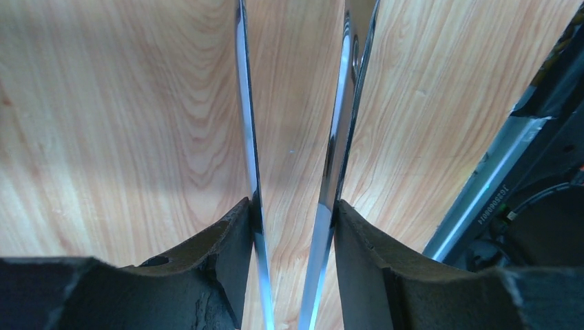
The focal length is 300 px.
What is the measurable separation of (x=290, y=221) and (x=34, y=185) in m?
0.14

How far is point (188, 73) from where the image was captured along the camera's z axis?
133 mm

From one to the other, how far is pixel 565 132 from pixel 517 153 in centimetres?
2.6

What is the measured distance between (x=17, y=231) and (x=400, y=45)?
235 millimetres

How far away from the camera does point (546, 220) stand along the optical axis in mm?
175

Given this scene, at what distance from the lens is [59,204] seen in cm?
16.6

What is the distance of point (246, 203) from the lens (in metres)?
0.13

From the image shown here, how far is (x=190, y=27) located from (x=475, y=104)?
5.79 inches

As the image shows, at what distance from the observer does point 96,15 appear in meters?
0.12

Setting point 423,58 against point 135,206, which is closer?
point 423,58

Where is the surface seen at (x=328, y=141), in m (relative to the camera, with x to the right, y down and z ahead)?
(0.016, -0.013, 0.153)

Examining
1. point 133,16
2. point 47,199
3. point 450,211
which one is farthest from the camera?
point 450,211

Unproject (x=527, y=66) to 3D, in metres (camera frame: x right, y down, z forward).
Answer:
(0.117, -0.052, 0.150)

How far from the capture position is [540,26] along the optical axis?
139 millimetres

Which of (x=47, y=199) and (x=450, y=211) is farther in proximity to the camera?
(x=450, y=211)

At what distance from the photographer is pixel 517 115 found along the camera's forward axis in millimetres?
171

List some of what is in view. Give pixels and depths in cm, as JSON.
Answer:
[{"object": "black rail", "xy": [537, 158], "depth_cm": 18.3}]

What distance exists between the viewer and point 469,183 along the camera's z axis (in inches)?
7.77
